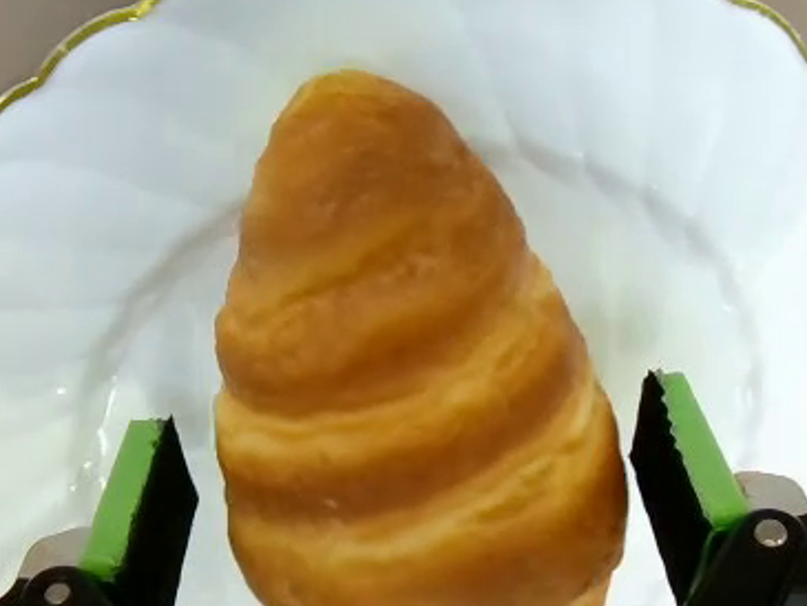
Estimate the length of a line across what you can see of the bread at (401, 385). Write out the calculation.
True size ≈ 5.8 cm
Edge pixels: (217, 399), (592, 371)
Size in pixels = √((592 − 217)² + (399 − 371)²) = 376 px
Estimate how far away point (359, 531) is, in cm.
10.9
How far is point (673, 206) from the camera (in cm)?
13.7
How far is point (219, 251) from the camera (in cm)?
13.3
